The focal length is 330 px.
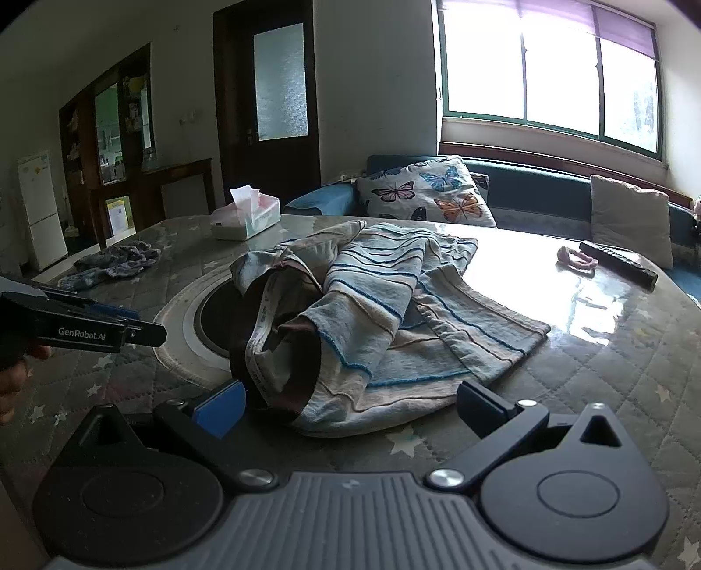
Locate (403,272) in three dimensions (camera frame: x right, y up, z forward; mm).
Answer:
(53, 31, 326)

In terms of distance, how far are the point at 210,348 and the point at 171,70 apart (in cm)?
313.4

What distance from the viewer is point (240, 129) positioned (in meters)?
2.383

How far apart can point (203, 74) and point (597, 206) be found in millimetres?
3055

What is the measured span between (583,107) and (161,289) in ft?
10.276

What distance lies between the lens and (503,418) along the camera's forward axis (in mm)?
90

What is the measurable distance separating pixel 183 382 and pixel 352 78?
217.5 cm

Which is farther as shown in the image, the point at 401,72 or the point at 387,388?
the point at 401,72

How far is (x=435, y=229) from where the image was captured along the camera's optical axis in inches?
22.79

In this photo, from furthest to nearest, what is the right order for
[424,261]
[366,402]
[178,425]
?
[424,261] → [366,402] → [178,425]

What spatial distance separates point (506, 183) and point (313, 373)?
6.156 feet

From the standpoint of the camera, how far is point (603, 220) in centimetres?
143.4

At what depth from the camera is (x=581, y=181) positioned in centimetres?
146.7

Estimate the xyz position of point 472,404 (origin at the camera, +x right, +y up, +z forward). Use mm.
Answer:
(46, -38, 111)

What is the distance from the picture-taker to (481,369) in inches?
8.88

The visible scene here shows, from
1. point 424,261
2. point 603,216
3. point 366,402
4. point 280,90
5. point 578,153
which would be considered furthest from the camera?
point 280,90

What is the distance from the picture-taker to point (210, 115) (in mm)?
2173

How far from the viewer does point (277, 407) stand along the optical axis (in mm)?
195

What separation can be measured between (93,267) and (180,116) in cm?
261.1

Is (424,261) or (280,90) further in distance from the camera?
(280,90)

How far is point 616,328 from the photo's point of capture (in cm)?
27.4

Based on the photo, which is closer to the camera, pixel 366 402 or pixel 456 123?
pixel 366 402

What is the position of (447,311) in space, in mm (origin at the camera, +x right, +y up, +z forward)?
(92, -9, 302)
